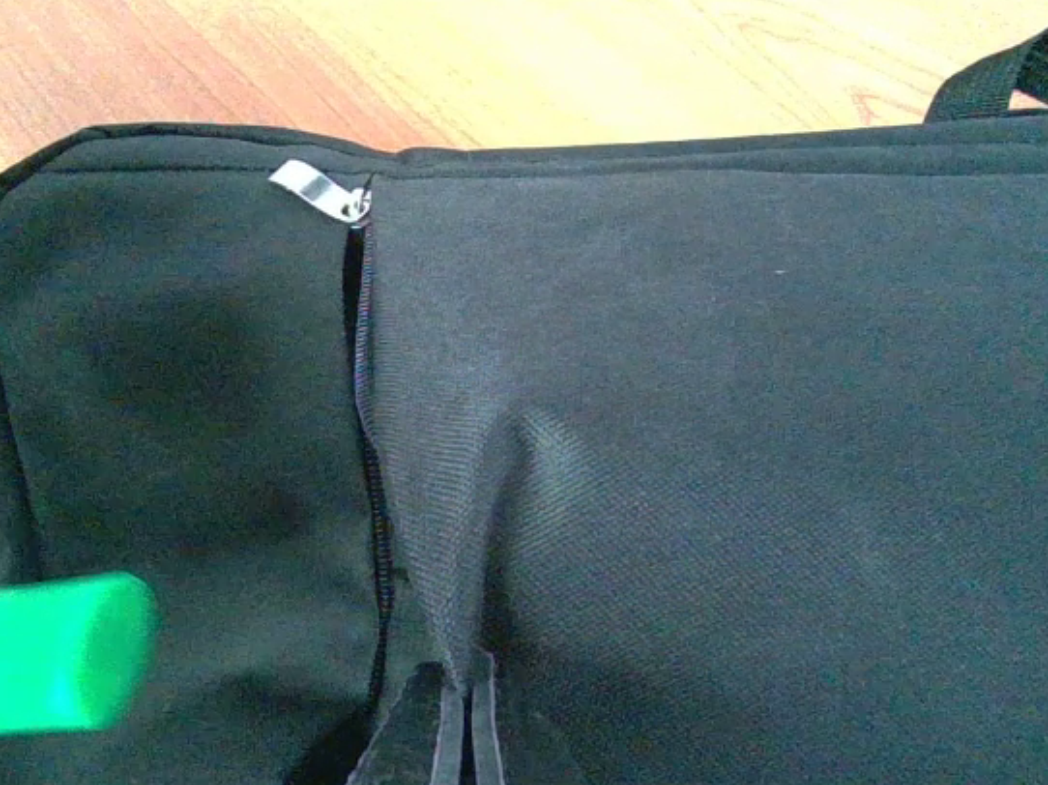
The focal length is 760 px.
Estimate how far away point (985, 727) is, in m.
0.134
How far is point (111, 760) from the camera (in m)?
0.186
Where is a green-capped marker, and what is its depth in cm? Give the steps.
Position in the image: (45, 656)
Edges: (43, 584), (50, 729)
Apparent size = sqrt((50 - 43)**2 + (729 - 584)**2) = 145 px
Physical size ~ 2.6 cm
Depth = focal length * physical size / apparent size = 760 * 2.6 / 145 = 13.6 cm
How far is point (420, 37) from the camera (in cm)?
36.8
